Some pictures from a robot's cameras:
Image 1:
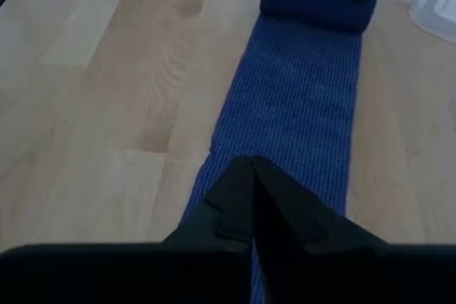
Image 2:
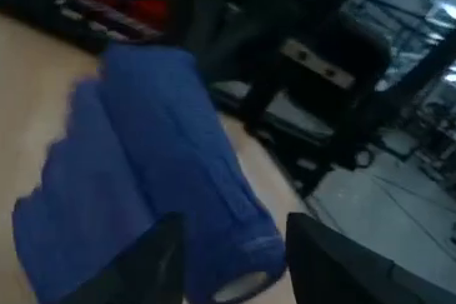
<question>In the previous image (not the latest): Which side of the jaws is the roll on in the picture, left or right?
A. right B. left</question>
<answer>A</answer>
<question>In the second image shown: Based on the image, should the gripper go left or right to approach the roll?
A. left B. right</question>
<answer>A</answer>
